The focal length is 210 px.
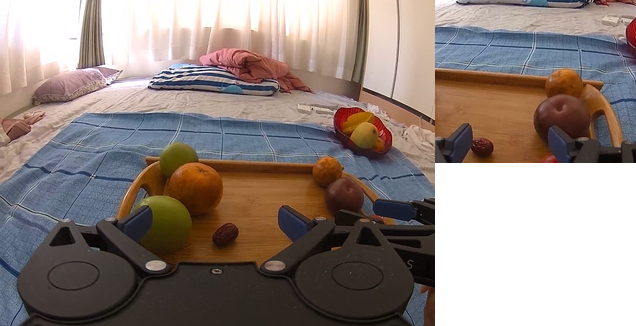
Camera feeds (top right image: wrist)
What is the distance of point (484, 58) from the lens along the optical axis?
42.3cm

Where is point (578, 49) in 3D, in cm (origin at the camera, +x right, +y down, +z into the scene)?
(10.3, -7.6, 49.5)

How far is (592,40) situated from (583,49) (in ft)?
0.159

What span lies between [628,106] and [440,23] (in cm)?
67.6

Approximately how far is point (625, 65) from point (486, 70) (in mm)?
291

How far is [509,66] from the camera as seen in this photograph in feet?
1.295

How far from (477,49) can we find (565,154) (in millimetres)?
413

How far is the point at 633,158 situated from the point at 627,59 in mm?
440

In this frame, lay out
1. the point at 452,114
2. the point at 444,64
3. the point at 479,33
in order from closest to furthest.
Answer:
the point at 452,114, the point at 444,64, the point at 479,33

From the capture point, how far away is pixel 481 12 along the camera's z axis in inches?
33.50

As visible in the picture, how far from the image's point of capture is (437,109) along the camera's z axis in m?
0.275

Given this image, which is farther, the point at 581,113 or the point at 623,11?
the point at 623,11

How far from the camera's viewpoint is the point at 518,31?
54.4cm

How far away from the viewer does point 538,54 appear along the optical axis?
0.457m

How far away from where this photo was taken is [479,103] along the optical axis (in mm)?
294

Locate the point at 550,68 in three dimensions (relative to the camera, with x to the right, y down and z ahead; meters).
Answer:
(0.028, -0.025, 0.402)

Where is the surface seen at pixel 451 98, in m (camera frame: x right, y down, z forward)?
(-0.124, 0.027, 0.299)

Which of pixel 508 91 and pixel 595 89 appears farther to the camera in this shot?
pixel 508 91

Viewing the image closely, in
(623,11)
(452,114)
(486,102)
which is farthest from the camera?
(623,11)

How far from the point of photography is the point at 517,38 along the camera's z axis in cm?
53.1

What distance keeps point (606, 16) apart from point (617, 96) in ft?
1.920

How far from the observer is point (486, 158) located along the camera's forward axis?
21.4cm

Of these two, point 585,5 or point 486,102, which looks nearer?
point 486,102
